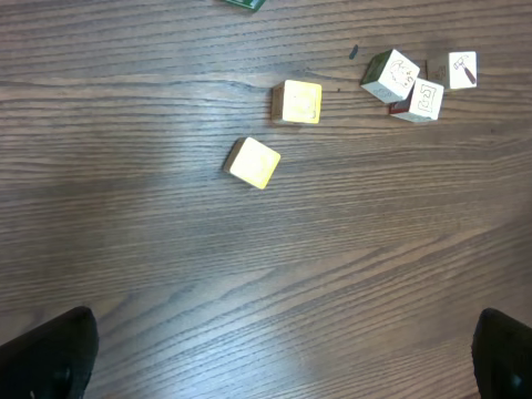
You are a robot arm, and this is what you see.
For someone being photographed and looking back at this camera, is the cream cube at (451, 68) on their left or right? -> left
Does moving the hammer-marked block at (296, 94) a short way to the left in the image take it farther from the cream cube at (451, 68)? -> yes
